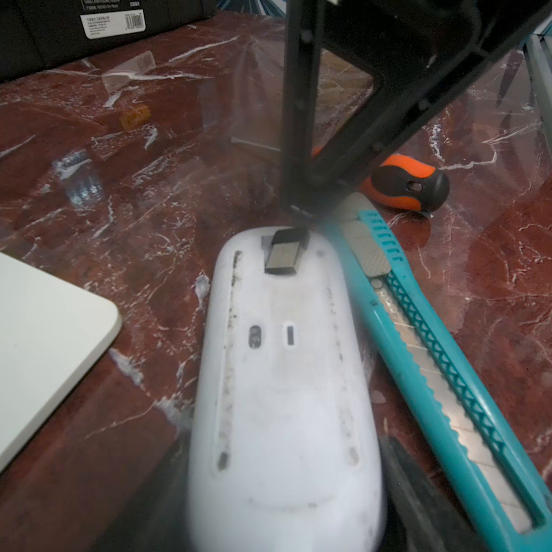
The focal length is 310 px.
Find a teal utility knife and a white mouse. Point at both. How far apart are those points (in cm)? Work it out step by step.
Teal utility knife: at (519, 520), depth ~ 8.6 cm
White mouse: at (285, 474), depth ~ 7.5 cm
Gap in the image plane ~ 6.8 cm
Depth gap = 8.6 - 7.5 = 1.1 cm
Straight-line distance = sqrt(gap in the image plane**2 + depth gap**2) = sqrt(6.8**2 + 1.1**2) = 6.9 cm
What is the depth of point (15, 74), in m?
0.31
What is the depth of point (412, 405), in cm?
10.5
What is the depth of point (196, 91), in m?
0.30
